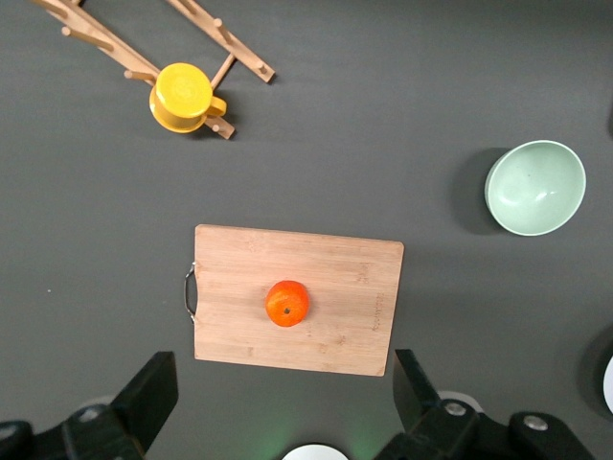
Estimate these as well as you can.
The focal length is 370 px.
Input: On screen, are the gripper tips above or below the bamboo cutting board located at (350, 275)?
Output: below
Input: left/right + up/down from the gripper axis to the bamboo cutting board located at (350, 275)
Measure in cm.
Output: right: 7 centimetres and down: 4 centimetres
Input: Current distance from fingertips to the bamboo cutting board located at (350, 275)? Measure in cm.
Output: 44 centimetres
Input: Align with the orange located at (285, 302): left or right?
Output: left
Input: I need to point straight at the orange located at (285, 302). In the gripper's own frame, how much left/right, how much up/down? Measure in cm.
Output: left: 3 centimetres and down: 7 centimetres
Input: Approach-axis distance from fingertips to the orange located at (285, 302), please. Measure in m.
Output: 0.38 metres
